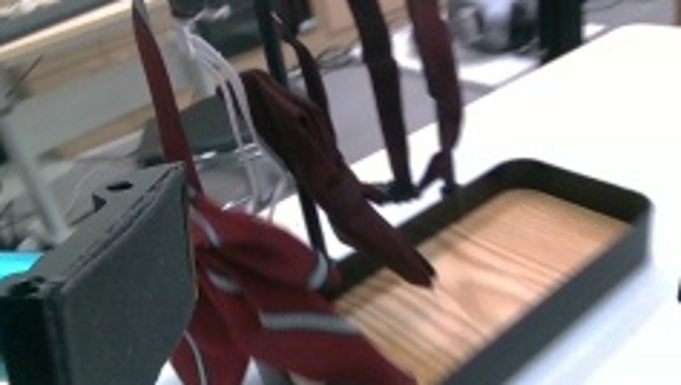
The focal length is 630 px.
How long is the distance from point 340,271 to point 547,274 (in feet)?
0.341

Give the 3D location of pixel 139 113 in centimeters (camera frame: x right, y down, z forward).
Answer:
(-78.3, -31.1, 247.7)

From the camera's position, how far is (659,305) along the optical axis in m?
0.285

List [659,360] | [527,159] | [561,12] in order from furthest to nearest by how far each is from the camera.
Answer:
[561,12]
[527,159]
[659,360]

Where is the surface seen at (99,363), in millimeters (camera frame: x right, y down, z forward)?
(-26, 19, 70)

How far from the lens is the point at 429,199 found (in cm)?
40.7

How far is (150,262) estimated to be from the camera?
3.25 inches

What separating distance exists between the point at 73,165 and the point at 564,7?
5.914ft

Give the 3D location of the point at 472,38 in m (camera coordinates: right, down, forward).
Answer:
(0.530, -0.616, 2.449)

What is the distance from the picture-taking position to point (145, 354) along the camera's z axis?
0.081 meters

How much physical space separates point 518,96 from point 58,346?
50.8 centimetres

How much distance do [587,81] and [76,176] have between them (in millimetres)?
2074

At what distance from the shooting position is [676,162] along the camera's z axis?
387 millimetres

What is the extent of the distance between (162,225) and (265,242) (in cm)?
13.9

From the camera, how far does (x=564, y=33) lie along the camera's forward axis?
4.775ft

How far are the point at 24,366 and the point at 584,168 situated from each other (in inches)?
15.40

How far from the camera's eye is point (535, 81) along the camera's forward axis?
1.806 ft

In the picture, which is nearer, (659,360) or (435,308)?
(659,360)

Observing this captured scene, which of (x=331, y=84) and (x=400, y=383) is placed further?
(x=331, y=84)

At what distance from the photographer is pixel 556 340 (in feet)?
0.916

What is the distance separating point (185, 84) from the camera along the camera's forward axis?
1.967m

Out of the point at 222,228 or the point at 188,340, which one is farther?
the point at 188,340

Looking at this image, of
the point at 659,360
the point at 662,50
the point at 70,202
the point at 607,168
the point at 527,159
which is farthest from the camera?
the point at 70,202
